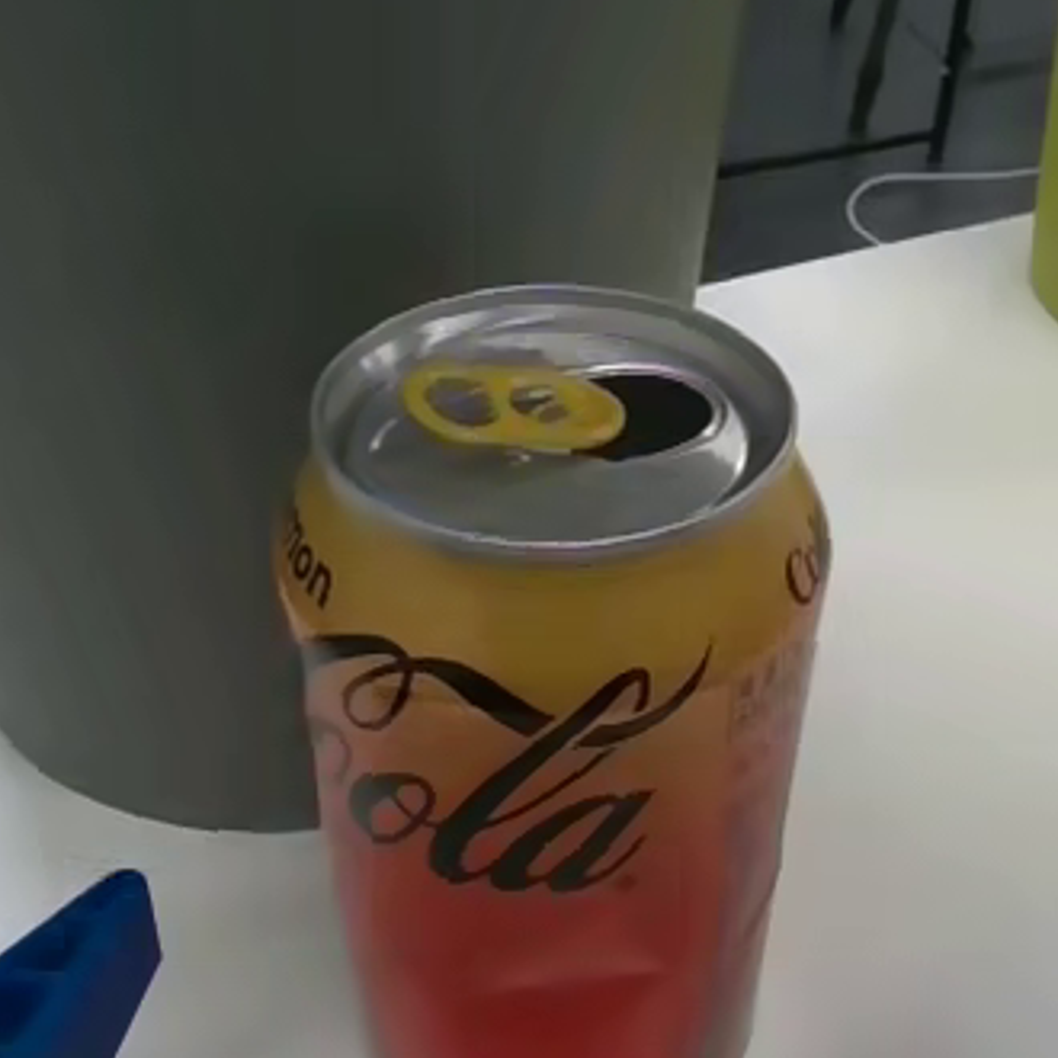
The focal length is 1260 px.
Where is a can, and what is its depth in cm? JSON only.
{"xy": [556, 636], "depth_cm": 12.5}
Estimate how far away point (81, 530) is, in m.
0.194
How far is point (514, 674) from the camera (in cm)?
12.6
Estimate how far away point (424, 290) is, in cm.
17.5
